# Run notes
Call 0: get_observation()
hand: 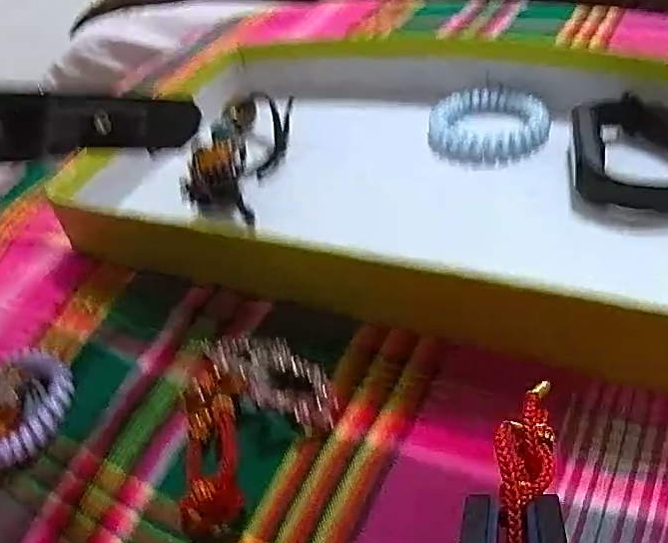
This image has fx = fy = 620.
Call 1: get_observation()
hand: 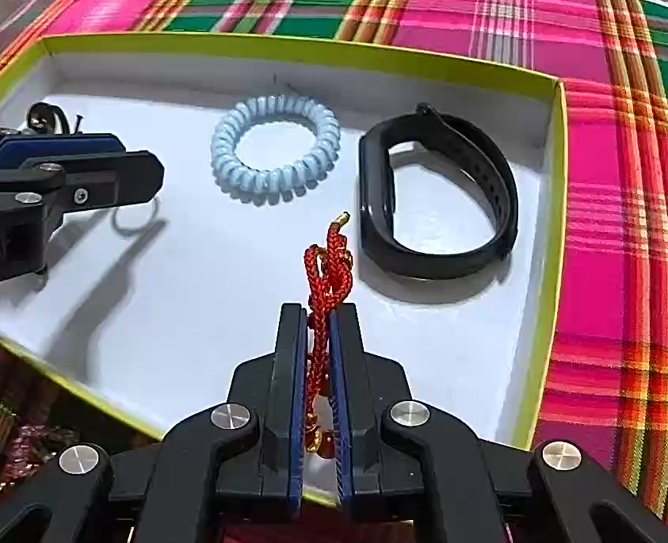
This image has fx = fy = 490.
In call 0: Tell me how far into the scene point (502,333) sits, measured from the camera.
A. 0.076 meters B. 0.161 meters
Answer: B
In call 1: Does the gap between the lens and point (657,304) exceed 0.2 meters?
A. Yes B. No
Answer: B
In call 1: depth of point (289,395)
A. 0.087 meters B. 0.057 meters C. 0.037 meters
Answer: A
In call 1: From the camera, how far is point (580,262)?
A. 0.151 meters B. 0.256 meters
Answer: A
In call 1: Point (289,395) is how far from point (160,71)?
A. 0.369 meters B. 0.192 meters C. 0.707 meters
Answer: B
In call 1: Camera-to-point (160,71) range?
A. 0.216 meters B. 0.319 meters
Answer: A
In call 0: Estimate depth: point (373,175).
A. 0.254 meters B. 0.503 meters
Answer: A
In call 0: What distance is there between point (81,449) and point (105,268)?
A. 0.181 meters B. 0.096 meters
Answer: B
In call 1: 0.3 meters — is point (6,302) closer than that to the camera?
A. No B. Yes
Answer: B
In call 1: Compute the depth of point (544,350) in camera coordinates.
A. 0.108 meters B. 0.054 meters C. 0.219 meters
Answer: A
